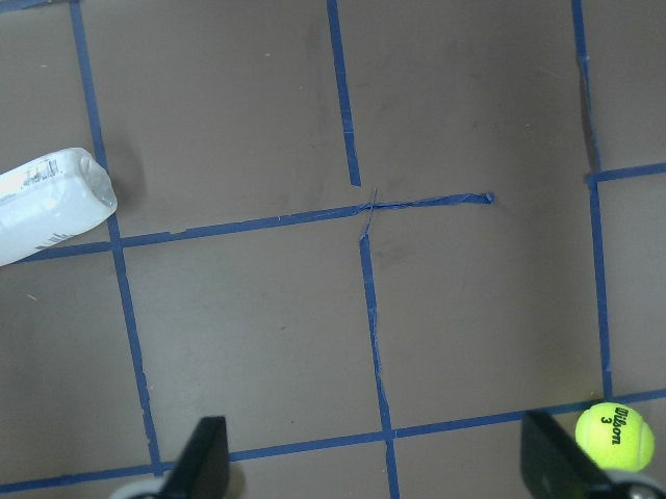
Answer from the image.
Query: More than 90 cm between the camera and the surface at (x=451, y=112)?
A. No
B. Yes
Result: A. No
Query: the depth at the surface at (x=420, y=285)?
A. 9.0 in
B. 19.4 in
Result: B. 19.4 in
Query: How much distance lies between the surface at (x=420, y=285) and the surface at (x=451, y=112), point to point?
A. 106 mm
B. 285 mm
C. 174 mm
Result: C. 174 mm
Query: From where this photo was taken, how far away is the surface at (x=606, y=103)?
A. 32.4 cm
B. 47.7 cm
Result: B. 47.7 cm
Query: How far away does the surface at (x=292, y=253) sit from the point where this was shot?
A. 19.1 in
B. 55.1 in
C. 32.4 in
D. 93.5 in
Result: A. 19.1 in
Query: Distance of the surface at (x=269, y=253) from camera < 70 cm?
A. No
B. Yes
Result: B. Yes
